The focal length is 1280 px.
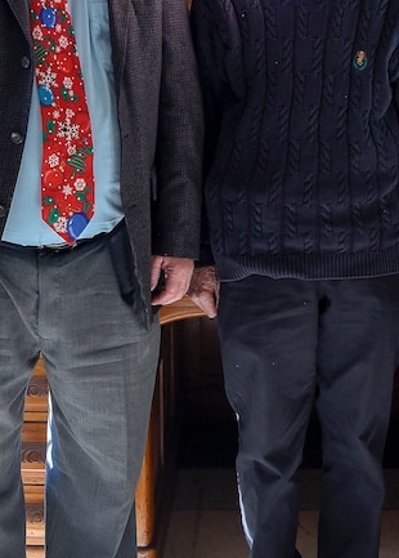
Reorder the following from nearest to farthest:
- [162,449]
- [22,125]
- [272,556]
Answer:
[22,125] → [272,556] → [162,449]

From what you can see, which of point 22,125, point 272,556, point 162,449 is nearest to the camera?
point 22,125

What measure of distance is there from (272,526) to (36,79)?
3.31 feet

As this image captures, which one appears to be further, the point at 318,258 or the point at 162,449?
the point at 162,449

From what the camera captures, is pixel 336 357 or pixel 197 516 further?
pixel 197 516

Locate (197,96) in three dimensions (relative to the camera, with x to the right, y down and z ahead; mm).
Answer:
(-5, -335, 2343)

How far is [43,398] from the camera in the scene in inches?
114

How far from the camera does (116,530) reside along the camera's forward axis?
2.52m

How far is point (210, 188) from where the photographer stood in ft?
7.83

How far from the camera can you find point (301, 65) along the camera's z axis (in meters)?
2.28

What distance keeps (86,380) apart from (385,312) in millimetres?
565

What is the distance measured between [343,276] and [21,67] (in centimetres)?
69

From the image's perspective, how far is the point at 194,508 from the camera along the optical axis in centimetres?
340

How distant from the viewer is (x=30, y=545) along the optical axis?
9.80 ft

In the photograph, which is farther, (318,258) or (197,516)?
(197,516)

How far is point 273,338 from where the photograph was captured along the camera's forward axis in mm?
2416

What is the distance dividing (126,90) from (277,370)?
606 mm

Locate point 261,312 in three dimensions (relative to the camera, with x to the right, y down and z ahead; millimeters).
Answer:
(116, 61, 2404)

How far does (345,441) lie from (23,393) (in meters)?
0.62

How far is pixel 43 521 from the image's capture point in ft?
9.76

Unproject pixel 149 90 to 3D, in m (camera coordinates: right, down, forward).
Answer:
(-0.09, -0.33, 2.27)

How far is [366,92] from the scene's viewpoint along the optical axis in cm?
230

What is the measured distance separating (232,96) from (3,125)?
47 centimetres
